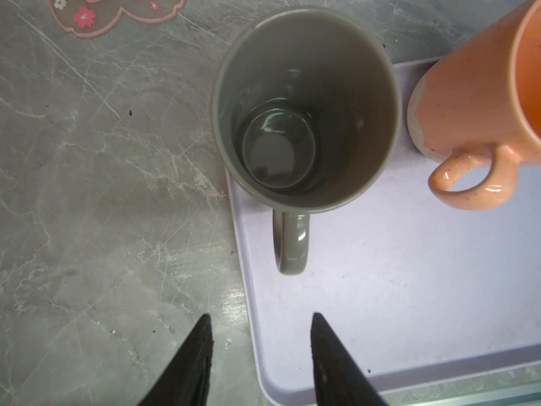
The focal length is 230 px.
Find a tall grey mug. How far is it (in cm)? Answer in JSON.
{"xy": [296, 107], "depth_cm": 19.9}
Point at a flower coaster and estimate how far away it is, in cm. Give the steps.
Pixel: (87, 12)
Endpoints: (53, 15), (175, 15)
Apparent size = 175 - 53 = 122 px
Actual size ≈ 10.7 cm
Depth = focal length × actual size / apparent size = 230 × 10.7 / 122 = 20.2 cm
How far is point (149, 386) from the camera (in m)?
0.220
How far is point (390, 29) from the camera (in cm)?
21.3
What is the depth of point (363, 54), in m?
0.103
